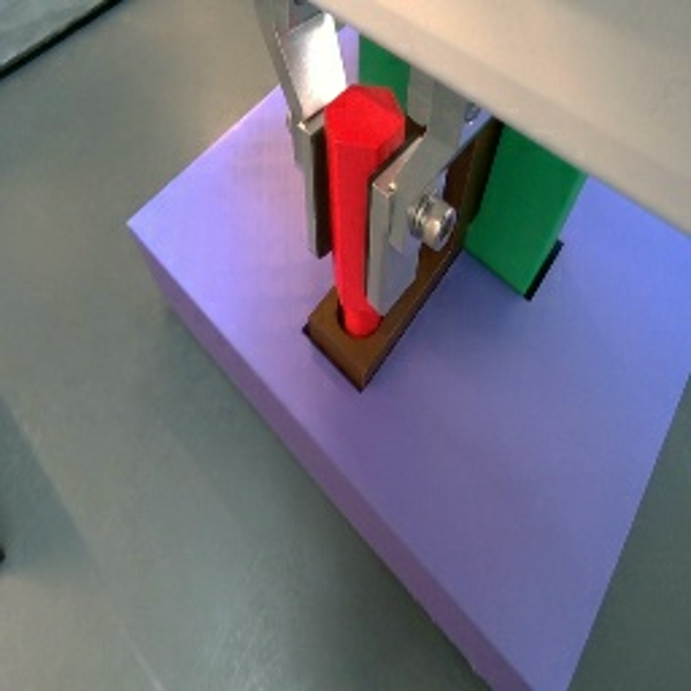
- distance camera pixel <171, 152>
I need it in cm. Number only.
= 30.0
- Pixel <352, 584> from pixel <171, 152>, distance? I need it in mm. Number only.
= 249
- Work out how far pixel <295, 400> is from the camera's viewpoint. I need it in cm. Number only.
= 16.9
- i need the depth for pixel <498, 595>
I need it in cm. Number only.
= 14.1
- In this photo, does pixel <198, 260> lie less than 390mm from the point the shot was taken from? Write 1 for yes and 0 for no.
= 1
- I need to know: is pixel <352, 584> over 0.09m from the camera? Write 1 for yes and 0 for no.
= 1
